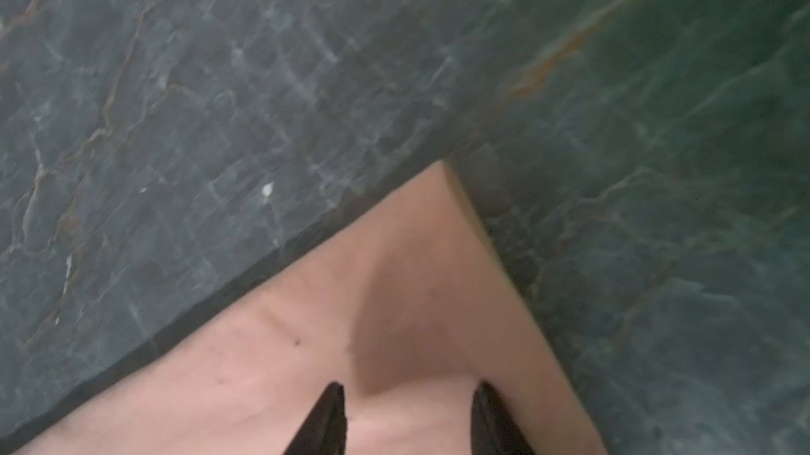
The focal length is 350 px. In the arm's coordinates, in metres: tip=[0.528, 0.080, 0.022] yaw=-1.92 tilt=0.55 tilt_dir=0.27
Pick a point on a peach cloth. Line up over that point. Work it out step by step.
Peach cloth: pixel (398, 314)
Where the gripper would land: (417, 383)
Error right in the picture ~ -0.006 m
Error up in the picture ~ 0.018 m
Picture right, in the arm's axes = (cos(yaw), sin(yaw)) = (cos(-1.92), sin(-1.92)) = (-0.342, -0.940)
Picture up, in the arm's axes = (-sin(yaw), cos(yaw)) = (0.940, -0.342)
Move = error right * picture right + error up * picture up = -0.006 * (-0.342, -0.940) + 0.018 * (0.940, -0.342) = (0.019, -0.001) m
Goal = tip + move = (0.528, 0.080) + (0.019, -0.001) = (0.547, 0.079) m
Distance to move = sqrt(0.019**2 + (-0.001)**2) = 0.019 m
Lined up before the move (within 0.02 m)? 0.019 < 0.02, so yes
